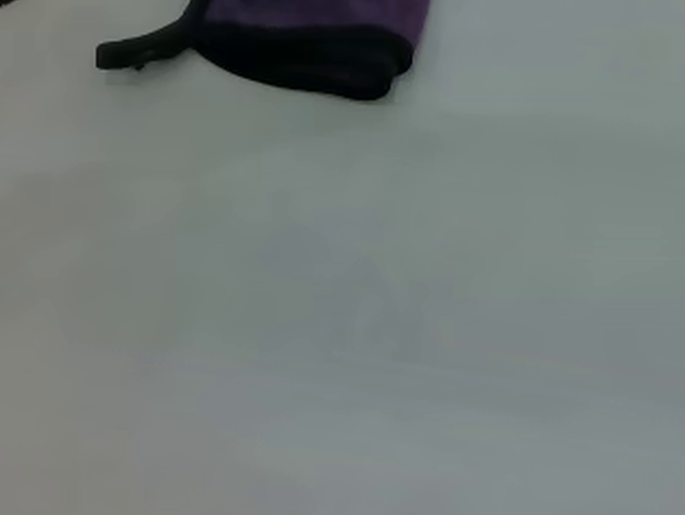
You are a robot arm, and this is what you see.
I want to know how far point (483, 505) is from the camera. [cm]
47.6 cm.
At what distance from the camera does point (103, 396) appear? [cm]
50.7 cm.
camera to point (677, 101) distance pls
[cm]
54.7 cm.
